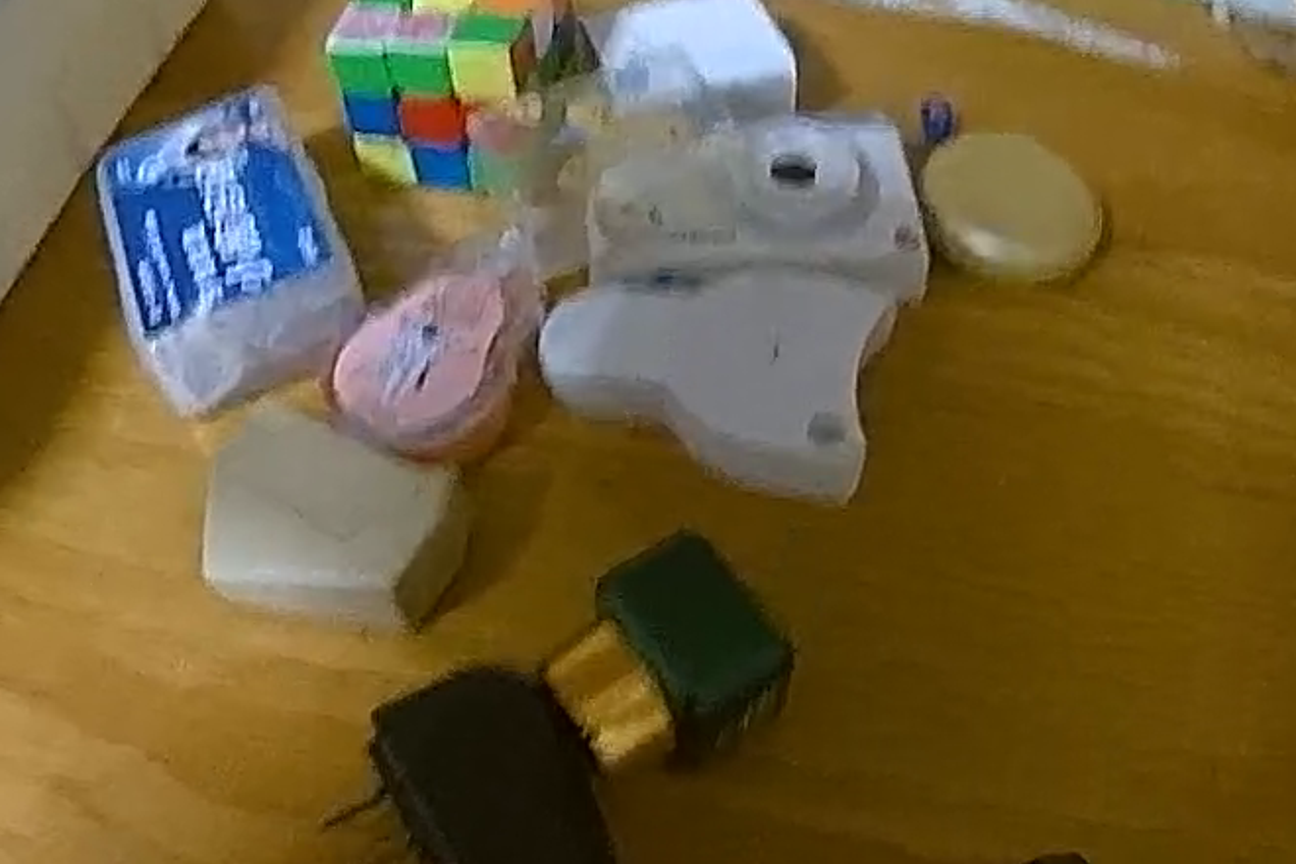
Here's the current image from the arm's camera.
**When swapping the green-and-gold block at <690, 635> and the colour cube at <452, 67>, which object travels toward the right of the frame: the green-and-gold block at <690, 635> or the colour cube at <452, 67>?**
The colour cube

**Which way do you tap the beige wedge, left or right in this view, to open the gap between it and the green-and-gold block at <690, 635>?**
Left

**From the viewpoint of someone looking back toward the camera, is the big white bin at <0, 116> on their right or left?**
Right

